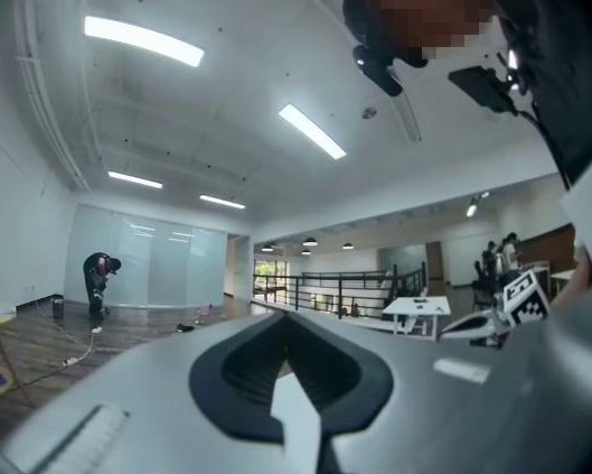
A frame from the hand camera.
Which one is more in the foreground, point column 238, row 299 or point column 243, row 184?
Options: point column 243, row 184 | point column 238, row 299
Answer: point column 243, row 184
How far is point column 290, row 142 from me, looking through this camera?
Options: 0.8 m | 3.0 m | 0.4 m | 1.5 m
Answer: 3.0 m
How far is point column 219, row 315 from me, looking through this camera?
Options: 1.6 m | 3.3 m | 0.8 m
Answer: 3.3 m
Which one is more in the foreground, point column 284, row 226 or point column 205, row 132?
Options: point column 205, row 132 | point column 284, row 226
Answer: point column 205, row 132
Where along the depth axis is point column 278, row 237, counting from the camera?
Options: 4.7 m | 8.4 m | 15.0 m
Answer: 4.7 m
